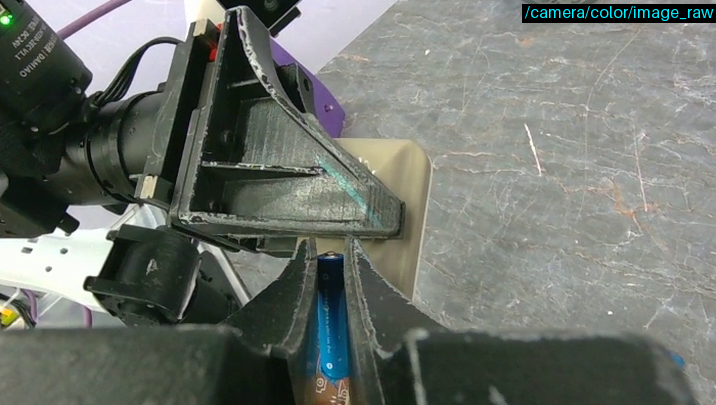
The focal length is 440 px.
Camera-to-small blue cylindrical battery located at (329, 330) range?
15cm.
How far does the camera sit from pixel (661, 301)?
32cm.
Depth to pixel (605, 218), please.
37cm.
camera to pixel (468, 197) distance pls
44cm.
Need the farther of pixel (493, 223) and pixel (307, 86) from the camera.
Pixel (493, 223).
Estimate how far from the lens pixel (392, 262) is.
16cm.
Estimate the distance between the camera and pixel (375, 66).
63cm.
